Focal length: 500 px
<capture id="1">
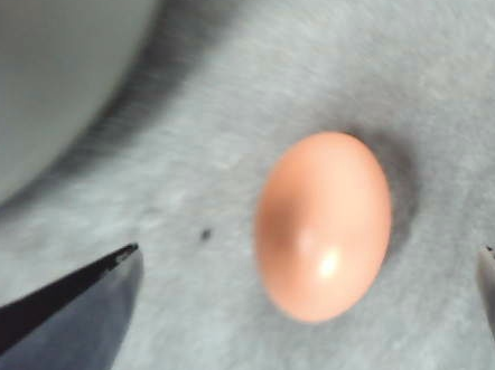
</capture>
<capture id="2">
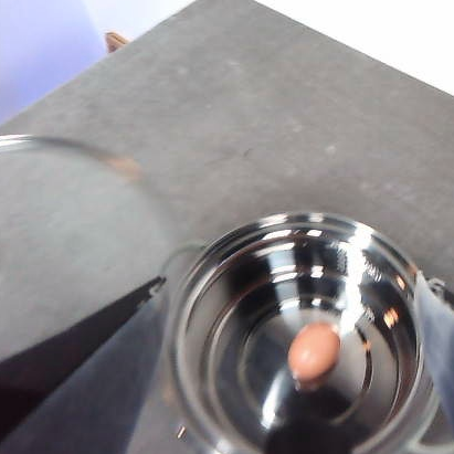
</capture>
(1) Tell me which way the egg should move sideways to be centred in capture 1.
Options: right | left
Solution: left
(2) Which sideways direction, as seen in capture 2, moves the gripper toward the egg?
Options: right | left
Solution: right
